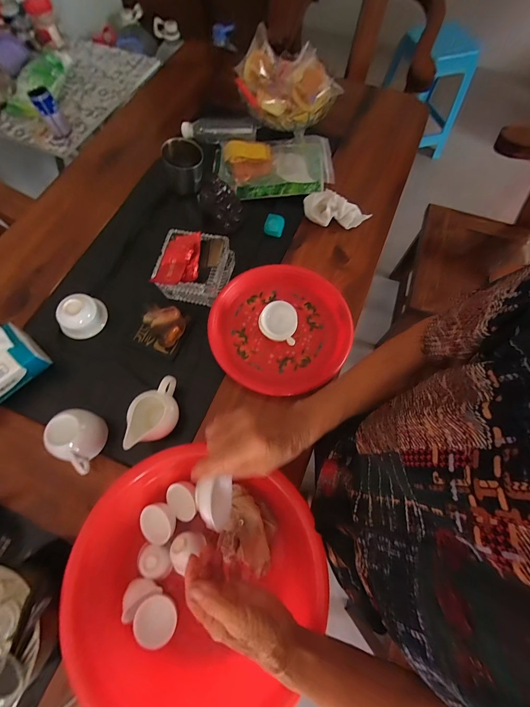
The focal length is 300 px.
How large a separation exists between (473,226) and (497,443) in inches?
45.63

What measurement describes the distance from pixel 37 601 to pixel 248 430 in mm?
337

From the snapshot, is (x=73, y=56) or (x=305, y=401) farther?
(x=73, y=56)

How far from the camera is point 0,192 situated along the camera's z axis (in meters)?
0.854

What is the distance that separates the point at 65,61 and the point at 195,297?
4.015 feet

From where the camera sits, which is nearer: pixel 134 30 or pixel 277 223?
pixel 277 223

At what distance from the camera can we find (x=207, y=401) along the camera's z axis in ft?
1.885

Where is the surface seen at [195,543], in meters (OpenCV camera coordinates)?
(-0.096, 0.261, 0.418)

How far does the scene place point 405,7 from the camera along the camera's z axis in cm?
111.8

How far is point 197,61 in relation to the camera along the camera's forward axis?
84.4cm

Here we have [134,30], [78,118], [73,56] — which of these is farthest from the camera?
[134,30]

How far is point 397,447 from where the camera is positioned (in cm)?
26.1

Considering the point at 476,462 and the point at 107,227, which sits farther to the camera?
the point at 107,227

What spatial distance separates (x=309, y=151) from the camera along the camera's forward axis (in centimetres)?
72.4

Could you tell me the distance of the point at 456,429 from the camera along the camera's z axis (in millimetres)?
216

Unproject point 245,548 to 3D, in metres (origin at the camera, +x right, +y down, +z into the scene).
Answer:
(-0.026, 0.269, 0.421)

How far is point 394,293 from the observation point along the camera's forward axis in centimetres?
138.9

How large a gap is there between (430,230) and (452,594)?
1170mm

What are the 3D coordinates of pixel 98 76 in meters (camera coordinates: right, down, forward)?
(-0.628, -1.042, 1.146)

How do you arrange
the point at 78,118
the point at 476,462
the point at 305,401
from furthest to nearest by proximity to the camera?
the point at 78,118
the point at 305,401
the point at 476,462

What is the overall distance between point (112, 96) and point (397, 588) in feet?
5.144

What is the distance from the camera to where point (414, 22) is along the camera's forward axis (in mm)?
1220

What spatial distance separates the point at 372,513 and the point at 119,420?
42.7cm
